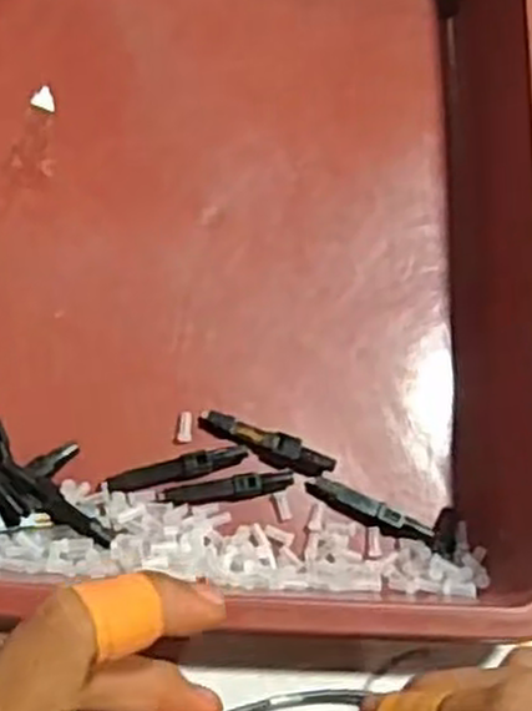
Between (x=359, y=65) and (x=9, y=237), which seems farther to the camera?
(x=359, y=65)

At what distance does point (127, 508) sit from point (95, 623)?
0.528 feet

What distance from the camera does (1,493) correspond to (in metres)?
0.359

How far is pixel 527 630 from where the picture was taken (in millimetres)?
346

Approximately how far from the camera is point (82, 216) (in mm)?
421

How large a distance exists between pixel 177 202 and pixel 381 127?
0.100 m

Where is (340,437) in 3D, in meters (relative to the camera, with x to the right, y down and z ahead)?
(0.030, 0.033, 0.404)

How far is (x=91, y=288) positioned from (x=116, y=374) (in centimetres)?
3.9

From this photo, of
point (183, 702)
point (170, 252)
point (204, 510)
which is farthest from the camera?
point (170, 252)

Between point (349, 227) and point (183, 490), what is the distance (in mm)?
138

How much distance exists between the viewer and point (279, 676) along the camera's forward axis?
360mm

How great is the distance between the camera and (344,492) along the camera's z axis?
394mm

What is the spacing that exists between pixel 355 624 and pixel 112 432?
12.2cm

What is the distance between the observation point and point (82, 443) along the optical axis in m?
0.388

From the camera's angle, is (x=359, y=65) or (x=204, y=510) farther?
(x=359, y=65)

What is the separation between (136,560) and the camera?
0.364 meters

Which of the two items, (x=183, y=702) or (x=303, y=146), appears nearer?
(x=183, y=702)

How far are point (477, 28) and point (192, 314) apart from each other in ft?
0.602

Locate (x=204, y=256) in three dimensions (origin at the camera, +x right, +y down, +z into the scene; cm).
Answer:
(-2.6, -4.2, 42.4)

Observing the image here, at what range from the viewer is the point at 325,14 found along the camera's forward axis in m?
0.470

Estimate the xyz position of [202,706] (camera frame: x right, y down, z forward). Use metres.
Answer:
(-0.018, 0.099, 0.273)

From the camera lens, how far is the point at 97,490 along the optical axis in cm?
38.1

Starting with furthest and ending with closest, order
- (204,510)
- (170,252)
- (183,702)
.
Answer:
1. (170,252)
2. (204,510)
3. (183,702)
